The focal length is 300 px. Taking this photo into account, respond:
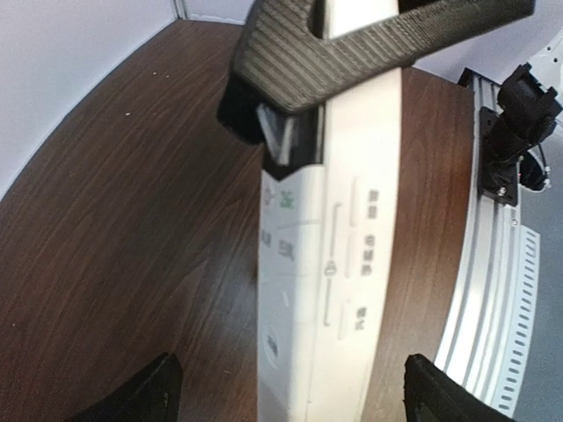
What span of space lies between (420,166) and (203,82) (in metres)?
0.37

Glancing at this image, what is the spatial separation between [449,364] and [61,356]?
1.457 ft

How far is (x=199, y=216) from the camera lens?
0.34 meters

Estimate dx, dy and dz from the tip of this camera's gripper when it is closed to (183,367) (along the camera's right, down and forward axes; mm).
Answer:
(-109, 98, 170)

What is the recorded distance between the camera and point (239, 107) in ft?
0.25

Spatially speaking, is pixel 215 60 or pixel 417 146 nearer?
pixel 417 146

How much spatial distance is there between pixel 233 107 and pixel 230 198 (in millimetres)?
280

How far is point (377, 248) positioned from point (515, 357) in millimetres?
347

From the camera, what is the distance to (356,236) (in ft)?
0.20

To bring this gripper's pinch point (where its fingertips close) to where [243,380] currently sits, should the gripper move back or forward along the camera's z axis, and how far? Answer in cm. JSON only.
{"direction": "forward", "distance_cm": 16.6}

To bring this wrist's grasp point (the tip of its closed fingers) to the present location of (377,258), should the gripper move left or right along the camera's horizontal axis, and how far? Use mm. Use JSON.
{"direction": "right", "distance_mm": 18}

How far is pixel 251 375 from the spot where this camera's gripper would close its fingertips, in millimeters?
199

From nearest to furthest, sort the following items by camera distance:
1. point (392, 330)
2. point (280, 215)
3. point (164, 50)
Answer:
point (280, 215) → point (392, 330) → point (164, 50)

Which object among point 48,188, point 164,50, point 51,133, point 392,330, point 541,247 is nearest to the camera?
point 392,330

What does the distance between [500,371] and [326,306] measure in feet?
1.09

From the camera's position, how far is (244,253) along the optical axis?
31.9 cm

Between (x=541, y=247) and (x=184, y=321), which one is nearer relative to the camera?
(x=184, y=321)

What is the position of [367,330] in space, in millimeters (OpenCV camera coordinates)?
(19, 26, 66)

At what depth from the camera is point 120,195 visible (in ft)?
1.17

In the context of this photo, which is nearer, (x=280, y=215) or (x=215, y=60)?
(x=280, y=215)

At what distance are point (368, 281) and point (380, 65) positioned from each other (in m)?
0.04

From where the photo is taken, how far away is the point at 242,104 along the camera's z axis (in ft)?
0.25

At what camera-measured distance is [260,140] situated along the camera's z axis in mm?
82

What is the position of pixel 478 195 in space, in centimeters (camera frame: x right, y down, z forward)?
(26.0, -3.3, 35.1)

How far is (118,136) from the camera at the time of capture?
1.333 ft

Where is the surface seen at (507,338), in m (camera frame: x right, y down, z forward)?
(0.254, 0.139, 0.263)

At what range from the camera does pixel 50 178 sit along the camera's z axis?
14.75 inches
